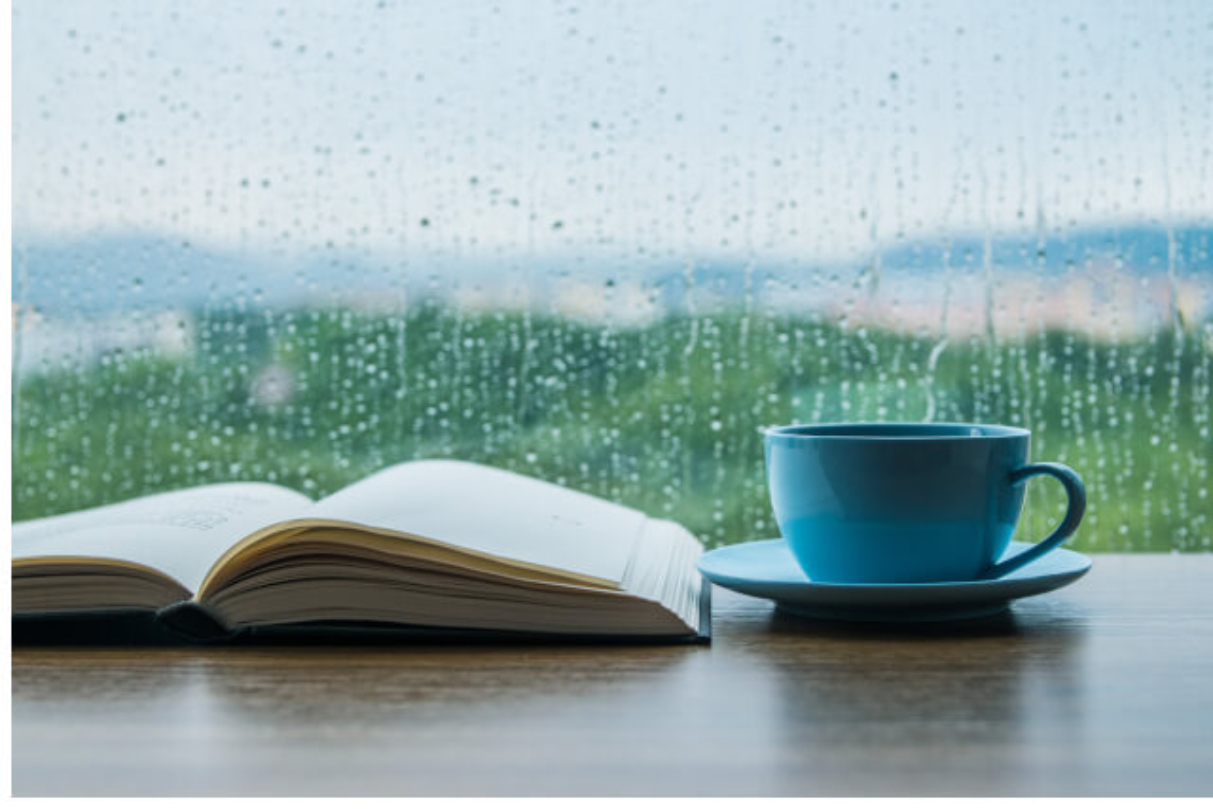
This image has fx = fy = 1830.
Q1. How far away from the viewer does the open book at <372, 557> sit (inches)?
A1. I'd say 26.5 inches.

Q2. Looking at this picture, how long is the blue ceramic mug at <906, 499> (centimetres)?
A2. Around 11.9 centimetres, longest side.

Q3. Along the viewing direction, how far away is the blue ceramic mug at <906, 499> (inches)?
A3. It's 26.9 inches away.

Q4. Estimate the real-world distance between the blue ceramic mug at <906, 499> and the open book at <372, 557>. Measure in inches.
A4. Around 7.9 inches, point to point.

